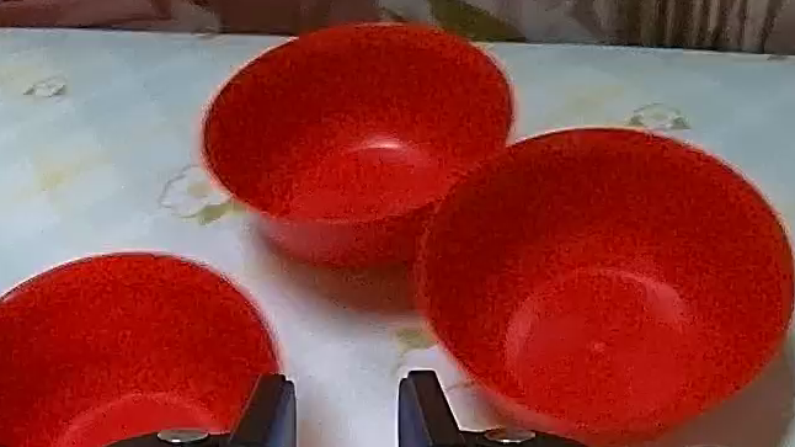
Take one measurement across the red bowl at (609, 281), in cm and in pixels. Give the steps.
Real size: about 10.8 cm
Opposite edges: (490, 392), (727, 166)
Apparent size = sqrt((727 - 490)^2 + (392 - 166)^2) = 327 px
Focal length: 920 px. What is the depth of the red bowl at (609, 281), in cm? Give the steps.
Distance from the camera = focal length * real size / apparent size = 920 * 10.8 / 327 = 30.4 cm
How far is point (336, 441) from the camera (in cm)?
29.5
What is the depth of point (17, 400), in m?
0.293
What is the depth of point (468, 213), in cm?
30.7
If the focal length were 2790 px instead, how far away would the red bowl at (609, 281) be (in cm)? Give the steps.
Distance from the camera = focal length * real size / apparent size = 2790 * 10.8 / 327 = 92.1 cm
